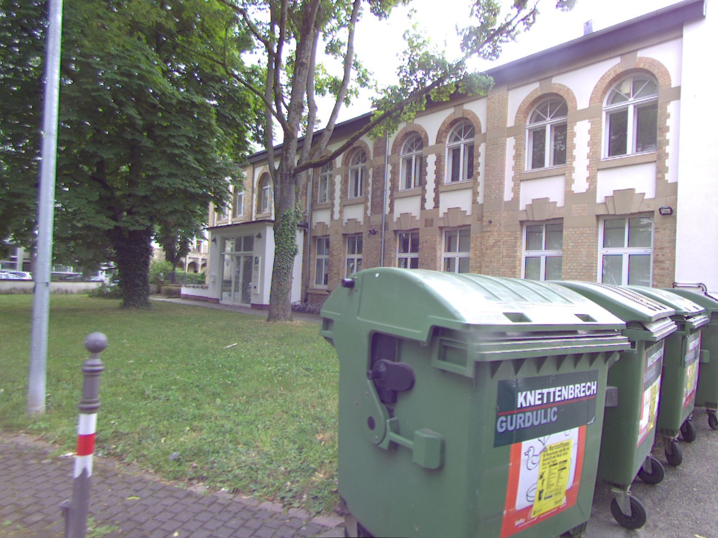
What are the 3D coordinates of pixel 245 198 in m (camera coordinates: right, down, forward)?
(-6.22, -3.71, 24.39)

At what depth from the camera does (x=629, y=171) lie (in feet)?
35.6

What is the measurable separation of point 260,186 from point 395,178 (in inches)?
397

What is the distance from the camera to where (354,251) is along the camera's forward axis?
18.3 metres

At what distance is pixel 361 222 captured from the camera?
1775 centimetres

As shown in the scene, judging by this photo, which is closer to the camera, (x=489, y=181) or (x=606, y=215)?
(x=606, y=215)

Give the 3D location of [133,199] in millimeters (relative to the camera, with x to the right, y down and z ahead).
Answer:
(-6799, -2022, 13407)

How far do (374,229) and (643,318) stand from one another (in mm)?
14430

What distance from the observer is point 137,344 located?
23.6ft

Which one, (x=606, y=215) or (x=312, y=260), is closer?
(x=606, y=215)

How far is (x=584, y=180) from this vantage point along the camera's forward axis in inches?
455

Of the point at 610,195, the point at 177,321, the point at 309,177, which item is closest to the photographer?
the point at 177,321

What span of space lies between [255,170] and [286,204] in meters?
13.4

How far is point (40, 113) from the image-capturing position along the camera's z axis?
12.8ft

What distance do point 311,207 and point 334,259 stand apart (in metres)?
2.92

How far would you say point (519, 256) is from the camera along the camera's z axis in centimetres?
1302

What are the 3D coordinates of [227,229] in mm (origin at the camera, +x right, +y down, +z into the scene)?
(-6438, -1875, 21727)

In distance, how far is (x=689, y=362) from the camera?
4341 mm

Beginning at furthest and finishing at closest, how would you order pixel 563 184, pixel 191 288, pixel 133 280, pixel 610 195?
1. pixel 191 288
2. pixel 133 280
3. pixel 563 184
4. pixel 610 195

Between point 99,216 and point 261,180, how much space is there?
39.9ft

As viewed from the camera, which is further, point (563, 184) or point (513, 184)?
point (513, 184)

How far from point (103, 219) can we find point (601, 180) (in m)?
13.6

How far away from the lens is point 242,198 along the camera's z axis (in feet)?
81.9
